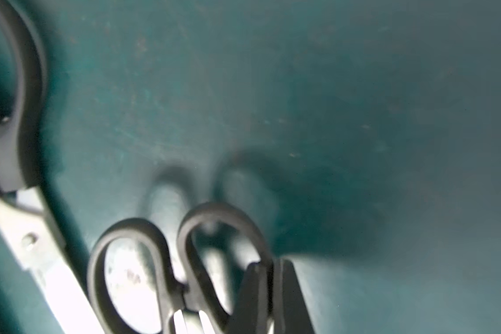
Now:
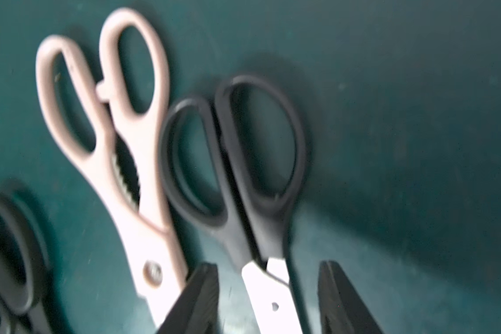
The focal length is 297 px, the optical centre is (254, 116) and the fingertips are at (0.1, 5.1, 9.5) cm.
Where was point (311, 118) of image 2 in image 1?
[40, 19]
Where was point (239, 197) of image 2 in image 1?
out of view
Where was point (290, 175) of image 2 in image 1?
[15, 92]
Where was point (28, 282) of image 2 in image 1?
out of view
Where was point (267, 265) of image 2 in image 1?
[16, 198]
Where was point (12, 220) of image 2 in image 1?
out of view
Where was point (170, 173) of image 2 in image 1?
out of view
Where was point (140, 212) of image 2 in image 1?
out of view
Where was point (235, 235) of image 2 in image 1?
out of view
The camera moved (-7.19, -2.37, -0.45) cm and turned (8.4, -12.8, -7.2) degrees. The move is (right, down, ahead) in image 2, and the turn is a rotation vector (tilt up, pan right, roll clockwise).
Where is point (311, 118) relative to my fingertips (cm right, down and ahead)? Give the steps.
Match in image 1: (40, 19)
Lens distortion: small
Without the rotation = (40, 19) rotated by (-8.4, 12.8, 7.2) degrees = (142, 55)
Disparity in x = 142 - 311 = -169 px
Pixels from centre = 142 - 254 = -112 px
Depth = (focal length · move right - pixels from centre · move ahead) / disparity = (297 · (-7.19) - (-112) · (-0.45)) / (-169) = (-2135.43 - 50.4) / (-169) = -2185.83 / (-169) = 12.9 cm
Right of the camera = (x - centre x) · depth / focal length = (311 - 254) · 12.9 / 297 = 2.5 cm
Down from the camera = (y - centre y) · depth / focal length = (118 - 116) · 12.9 / 297 = 0.1 cm
Offset = (right, down, depth) - fingertips = (2.5, 0.1, 12.9) - (0.1, 5.1, 9.5) = (2.4, -5.0, 3.4) cm
Between the fingers? no
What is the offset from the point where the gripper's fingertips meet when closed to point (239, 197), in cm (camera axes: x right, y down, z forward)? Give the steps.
Match in image 1: out of view, so can't triangulate
Depth ≈ 13.0 cm
Right of the camera ≈ -0.7 cm
Down from the camera ≈ 3.3 cm
Offset = (right, down, depth) - fingertips = (-0.7, 3.3, 13.0) - (0.1, 5.1, 9.5) = (-0.8, -1.8, 3.5) cm
Between the fingers? no
